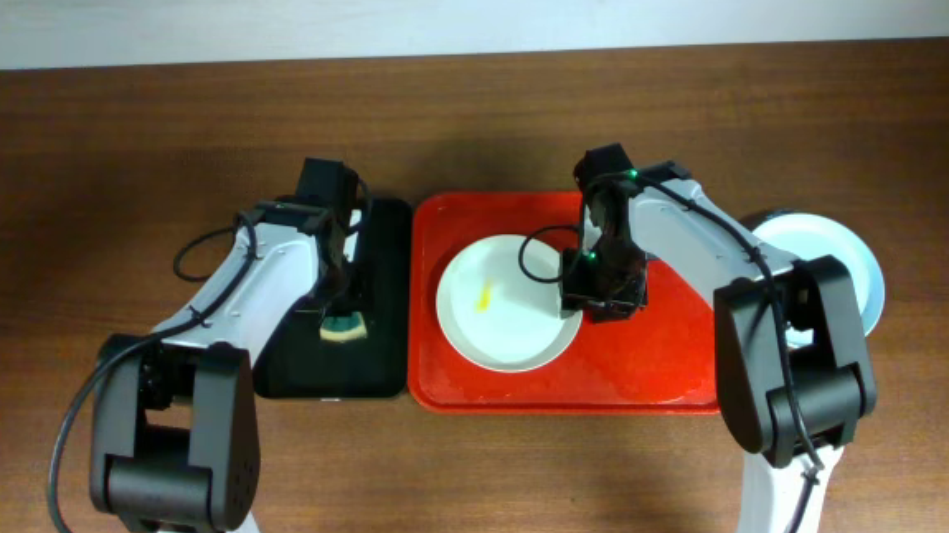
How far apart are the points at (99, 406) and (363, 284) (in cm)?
38.5
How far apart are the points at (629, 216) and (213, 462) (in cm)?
41.7
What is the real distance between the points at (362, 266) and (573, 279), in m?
0.238
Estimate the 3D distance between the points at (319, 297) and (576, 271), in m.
0.289
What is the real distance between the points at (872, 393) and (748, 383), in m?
0.092
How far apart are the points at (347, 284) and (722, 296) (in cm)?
42.3
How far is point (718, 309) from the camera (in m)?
0.531
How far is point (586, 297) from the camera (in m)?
0.844
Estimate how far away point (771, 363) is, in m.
0.517
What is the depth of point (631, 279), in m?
0.819
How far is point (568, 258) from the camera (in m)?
0.868
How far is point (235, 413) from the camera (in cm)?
47.1
